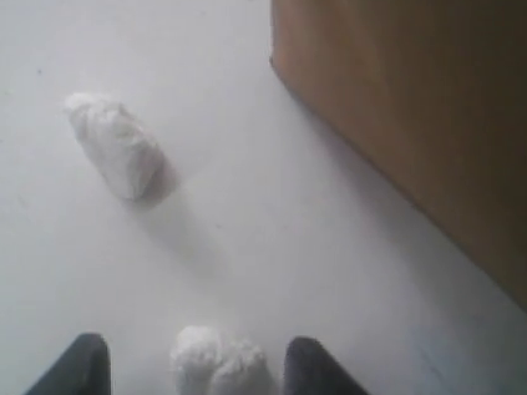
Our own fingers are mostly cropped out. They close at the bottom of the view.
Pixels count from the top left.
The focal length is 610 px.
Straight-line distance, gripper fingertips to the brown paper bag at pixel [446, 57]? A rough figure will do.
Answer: That's about 8cm.
